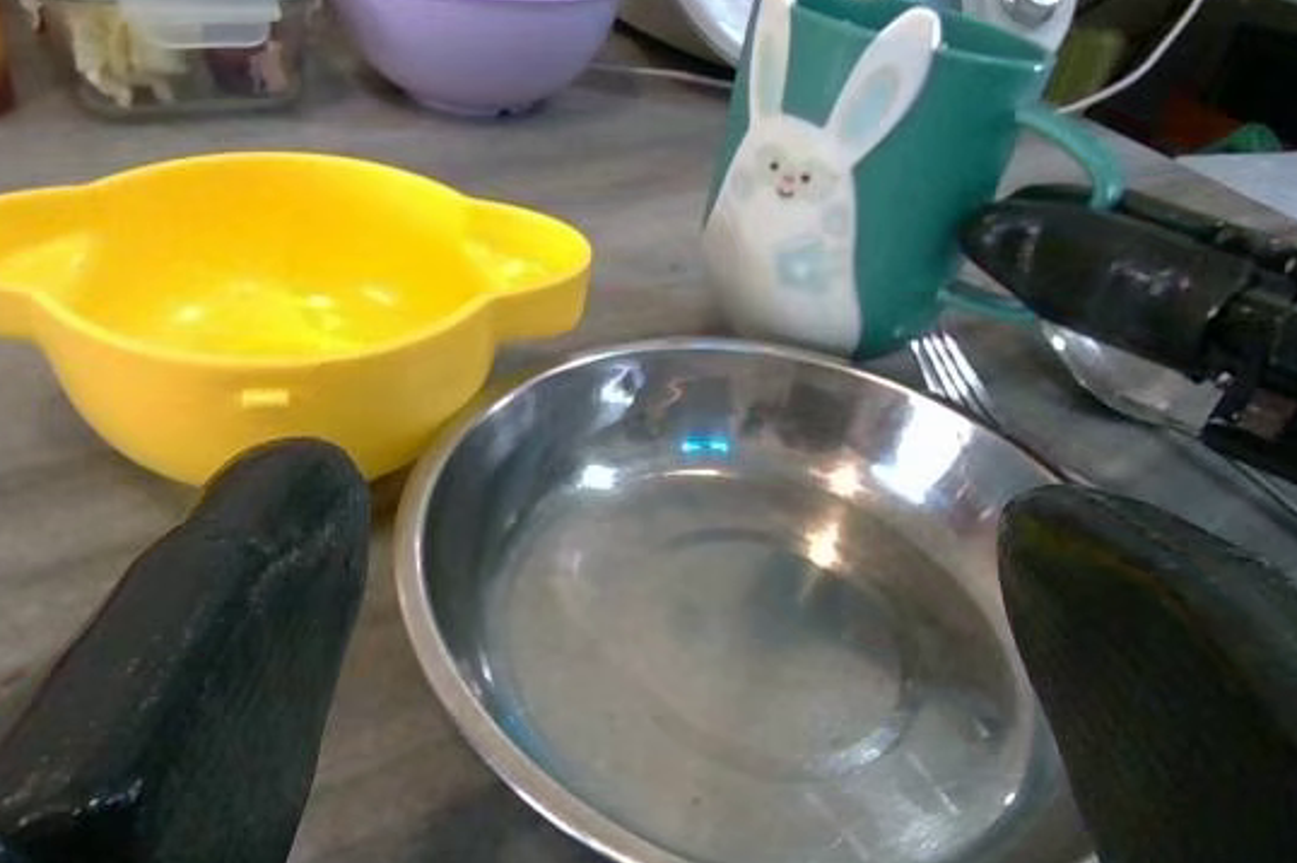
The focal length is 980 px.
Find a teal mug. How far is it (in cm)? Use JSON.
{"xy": [881, 109], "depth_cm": 22.9}
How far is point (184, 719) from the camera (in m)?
0.06
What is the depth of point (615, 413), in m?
0.24
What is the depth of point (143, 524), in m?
0.22
